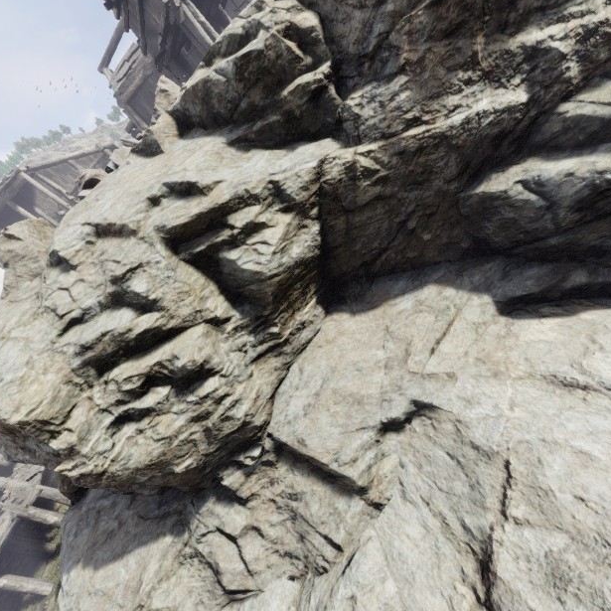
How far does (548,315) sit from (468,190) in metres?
2.05

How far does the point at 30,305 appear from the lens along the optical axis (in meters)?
4.51

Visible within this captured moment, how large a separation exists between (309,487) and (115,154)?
20.8ft

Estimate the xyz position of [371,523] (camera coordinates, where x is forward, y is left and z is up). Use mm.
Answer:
(4084, -850, -2818)

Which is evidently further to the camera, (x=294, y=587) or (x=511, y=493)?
(x=294, y=587)

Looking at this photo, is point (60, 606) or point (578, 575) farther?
point (60, 606)

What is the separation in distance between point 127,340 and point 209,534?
334 cm

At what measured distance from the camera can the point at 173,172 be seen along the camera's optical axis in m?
4.44

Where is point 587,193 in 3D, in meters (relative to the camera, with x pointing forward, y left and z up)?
(3.74, -3.30, 1.31)

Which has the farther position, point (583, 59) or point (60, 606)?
point (60, 606)

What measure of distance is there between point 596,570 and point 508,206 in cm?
386

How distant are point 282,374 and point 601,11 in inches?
231

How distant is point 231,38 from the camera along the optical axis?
443 cm

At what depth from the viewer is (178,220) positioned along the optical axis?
4131 mm

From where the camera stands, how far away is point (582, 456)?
2974mm

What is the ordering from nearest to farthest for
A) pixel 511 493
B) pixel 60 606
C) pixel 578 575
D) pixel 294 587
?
1. pixel 578 575
2. pixel 511 493
3. pixel 294 587
4. pixel 60 606

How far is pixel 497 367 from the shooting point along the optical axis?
4014 millimetres

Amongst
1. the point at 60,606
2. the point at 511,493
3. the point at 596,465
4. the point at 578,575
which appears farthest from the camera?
the point at 60,606

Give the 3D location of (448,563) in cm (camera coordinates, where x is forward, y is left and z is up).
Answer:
(334, -152, -274)

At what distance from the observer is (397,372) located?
14.7 ft

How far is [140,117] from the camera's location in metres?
19.4

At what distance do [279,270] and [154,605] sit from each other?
5.43 m

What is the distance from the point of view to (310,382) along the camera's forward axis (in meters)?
4.84
